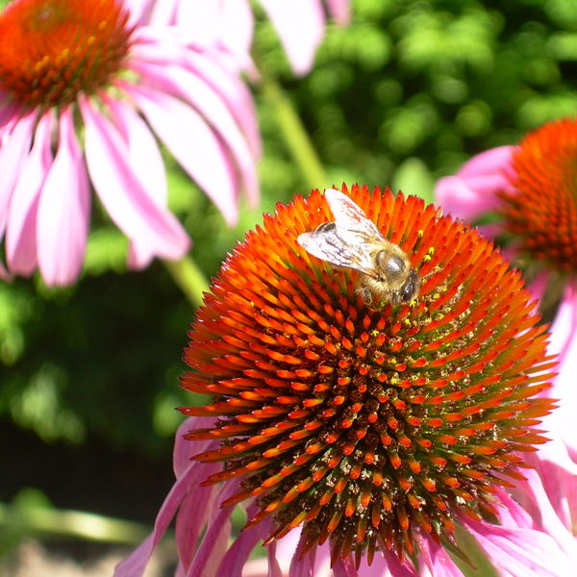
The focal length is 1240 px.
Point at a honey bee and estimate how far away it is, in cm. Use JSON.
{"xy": [363, 254], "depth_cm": 15.0}
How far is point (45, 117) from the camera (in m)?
0.203
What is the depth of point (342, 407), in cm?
15.3
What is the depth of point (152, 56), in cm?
20.3
